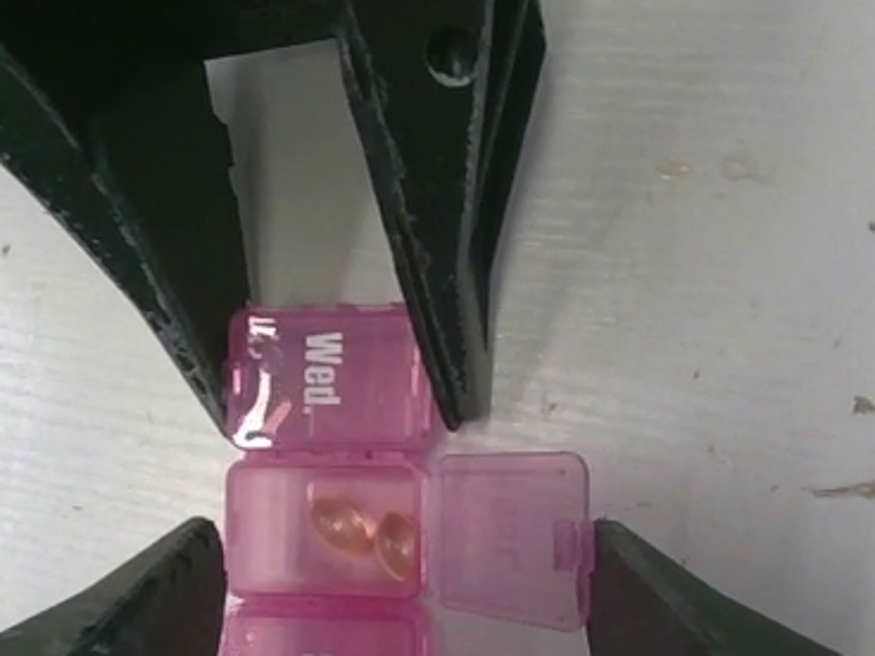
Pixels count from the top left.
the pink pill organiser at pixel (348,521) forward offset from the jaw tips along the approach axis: 17 mm
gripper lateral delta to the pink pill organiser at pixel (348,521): 11 mm to the left
